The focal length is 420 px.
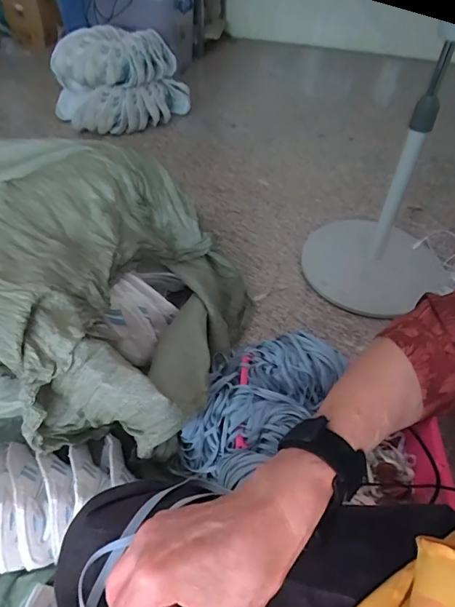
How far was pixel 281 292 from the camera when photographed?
1.21 metres

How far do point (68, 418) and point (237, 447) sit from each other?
300mm

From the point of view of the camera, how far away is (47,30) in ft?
6.37

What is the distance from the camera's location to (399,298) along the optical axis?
1.38 m

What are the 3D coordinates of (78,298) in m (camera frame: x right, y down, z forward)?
(-0.253, -0.008, 0.719)

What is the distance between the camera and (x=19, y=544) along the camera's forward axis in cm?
62.5

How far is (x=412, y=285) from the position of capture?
1.35 meters

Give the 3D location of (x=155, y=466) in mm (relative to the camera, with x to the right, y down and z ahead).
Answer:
(-135, 304, 790)

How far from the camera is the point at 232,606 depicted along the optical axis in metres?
0.24

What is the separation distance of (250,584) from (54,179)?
2.602ft

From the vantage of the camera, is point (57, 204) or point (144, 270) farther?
point (144, 270)

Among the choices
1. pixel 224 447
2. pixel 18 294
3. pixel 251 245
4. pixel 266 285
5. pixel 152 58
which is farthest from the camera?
pixel 152 58

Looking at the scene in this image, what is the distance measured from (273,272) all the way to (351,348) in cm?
33.2

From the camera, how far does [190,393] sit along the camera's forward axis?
2.341 feet

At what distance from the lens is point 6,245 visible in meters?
0.75

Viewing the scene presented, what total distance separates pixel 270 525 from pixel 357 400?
4.23 inches

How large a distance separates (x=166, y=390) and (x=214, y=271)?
0.42 m

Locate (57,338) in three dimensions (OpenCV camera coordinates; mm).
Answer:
(-263, 54, 652)

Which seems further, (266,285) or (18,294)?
(266,285)

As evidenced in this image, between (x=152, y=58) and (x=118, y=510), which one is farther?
(x=152, y=58)

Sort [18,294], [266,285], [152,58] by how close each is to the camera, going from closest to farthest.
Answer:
1. [18,294]
2. [266,285]
3. [152,58]

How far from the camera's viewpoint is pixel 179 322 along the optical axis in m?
0.83

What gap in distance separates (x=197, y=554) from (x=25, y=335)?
0.52 metres
